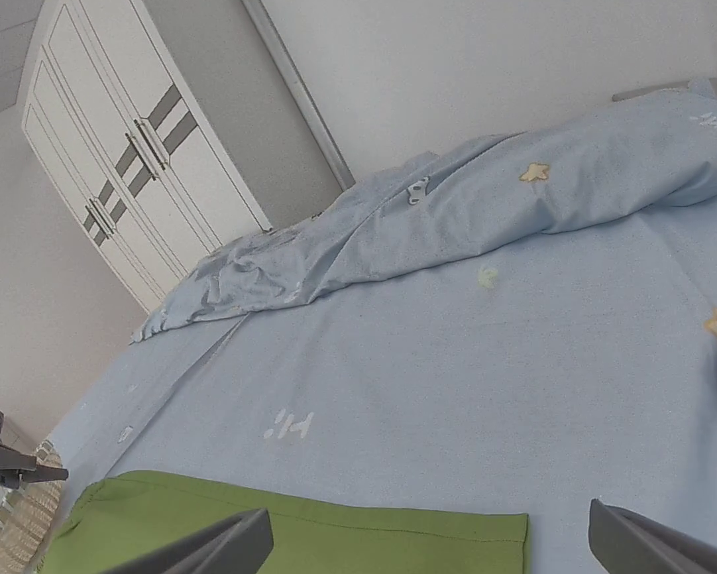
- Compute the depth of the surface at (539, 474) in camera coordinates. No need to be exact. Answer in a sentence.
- I'd estimate 14 cm.
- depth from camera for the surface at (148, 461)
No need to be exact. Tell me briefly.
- Somewhere near 37 cm.
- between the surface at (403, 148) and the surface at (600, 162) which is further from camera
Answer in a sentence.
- The surface at (403, 148) is deeper.
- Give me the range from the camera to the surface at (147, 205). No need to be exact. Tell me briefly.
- Around 155 cm.
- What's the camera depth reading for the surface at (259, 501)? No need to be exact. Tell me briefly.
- Close to 22 cm.
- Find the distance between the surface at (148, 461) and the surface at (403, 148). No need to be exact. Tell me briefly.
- About 140 cm.
